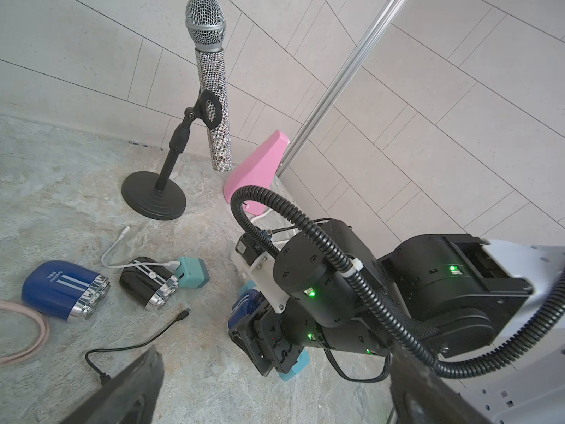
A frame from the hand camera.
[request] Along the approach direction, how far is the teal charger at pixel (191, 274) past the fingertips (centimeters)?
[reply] 22.9
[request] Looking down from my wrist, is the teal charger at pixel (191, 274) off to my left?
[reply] Yes.
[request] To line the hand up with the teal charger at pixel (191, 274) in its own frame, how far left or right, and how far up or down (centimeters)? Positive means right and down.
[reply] (-13.1, 14.3)
